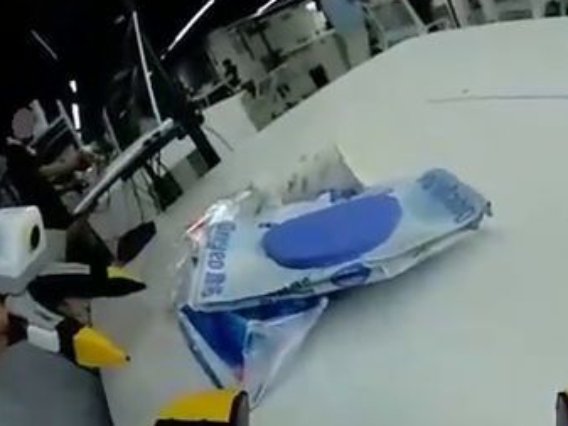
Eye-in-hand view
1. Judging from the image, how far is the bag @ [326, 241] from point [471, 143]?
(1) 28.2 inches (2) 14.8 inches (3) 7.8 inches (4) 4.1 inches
(3)
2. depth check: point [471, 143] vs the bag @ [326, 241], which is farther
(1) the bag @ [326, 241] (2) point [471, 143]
(2)
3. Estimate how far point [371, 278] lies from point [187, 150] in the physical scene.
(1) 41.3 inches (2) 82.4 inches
(2)
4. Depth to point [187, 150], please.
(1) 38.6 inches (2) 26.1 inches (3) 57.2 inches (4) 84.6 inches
(4)
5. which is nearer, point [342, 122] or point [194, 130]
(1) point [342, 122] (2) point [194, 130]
(1)
